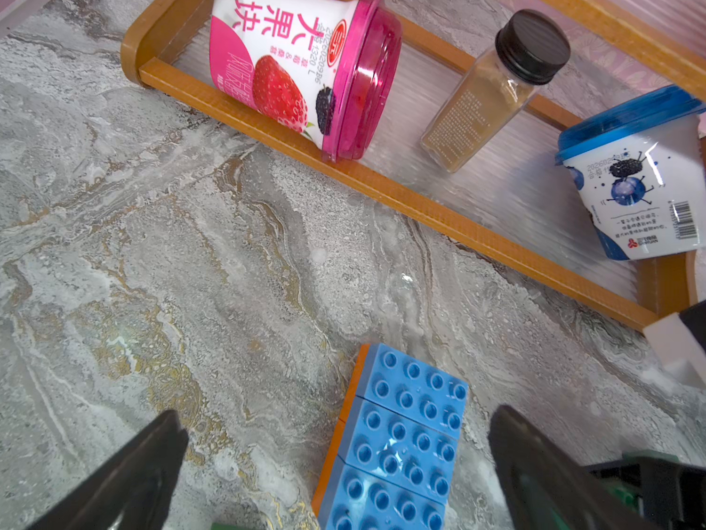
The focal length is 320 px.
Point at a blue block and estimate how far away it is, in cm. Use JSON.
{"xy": [399, 383], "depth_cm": 19.0}
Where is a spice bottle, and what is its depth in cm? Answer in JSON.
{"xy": [518, 65], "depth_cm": 18.8}
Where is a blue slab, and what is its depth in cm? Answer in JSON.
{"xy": [365, 503], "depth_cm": 16.6}
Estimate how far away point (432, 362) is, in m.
0.240
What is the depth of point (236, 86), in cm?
21.3
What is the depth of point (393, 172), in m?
0.278
